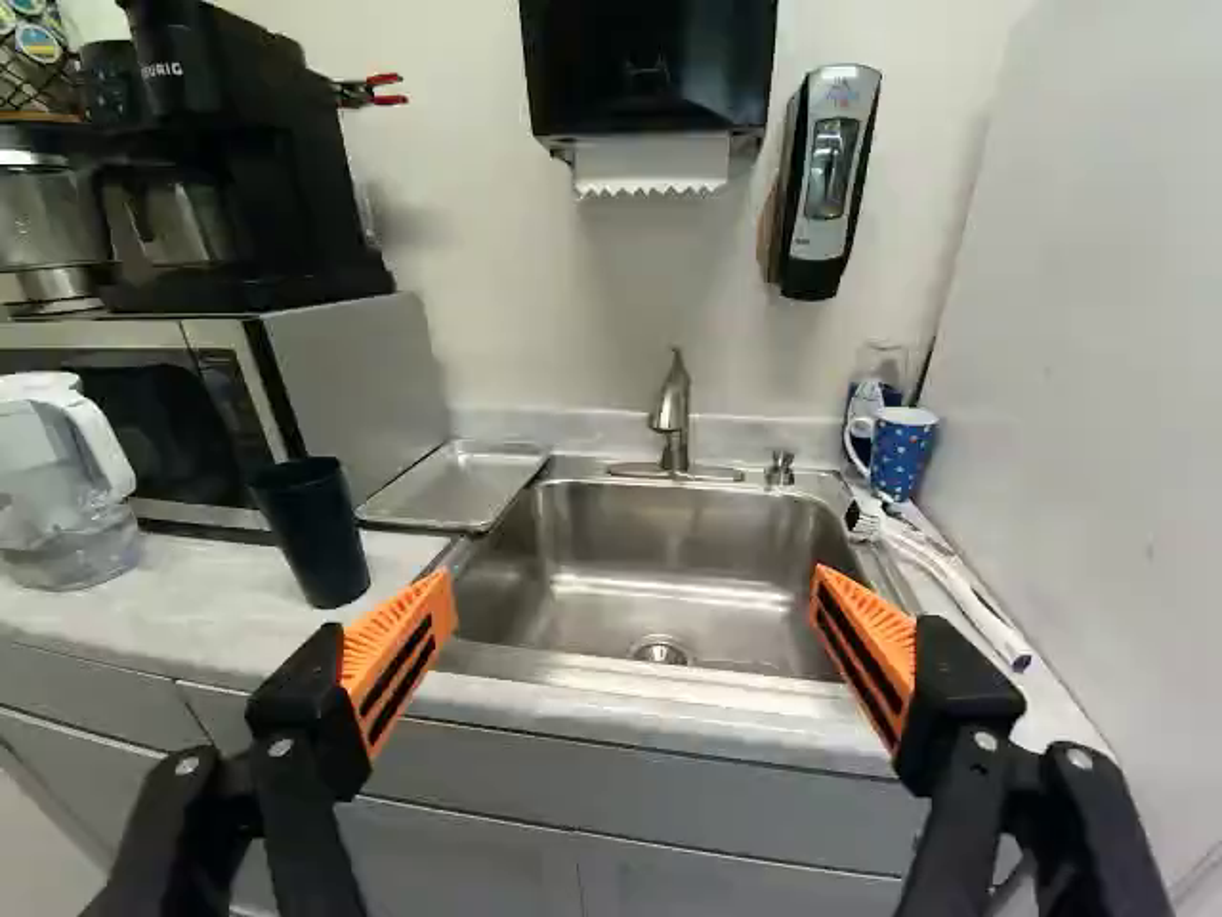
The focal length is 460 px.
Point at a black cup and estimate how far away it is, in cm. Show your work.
Pixel: (312, 532)
Opposite edges: (287, 463), (354, 596)
Size in the image = sqrt((354 - 287)^2 + (596 - 463)^2) = 149 px
Physical size ≈ 17.7 cm
Distance = focal length * physical size / size in the image = 460 * 17.7 / 149 = 54.6 cm
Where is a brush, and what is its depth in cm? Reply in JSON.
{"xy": [955, 585], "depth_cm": 54.9}
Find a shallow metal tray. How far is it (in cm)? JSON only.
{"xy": [455, 488], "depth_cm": 83.5}
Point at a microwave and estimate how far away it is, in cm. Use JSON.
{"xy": [344, 392], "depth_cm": 66.9}
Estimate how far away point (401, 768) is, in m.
0.51
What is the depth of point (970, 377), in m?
0.65
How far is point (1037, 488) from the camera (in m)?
0.50
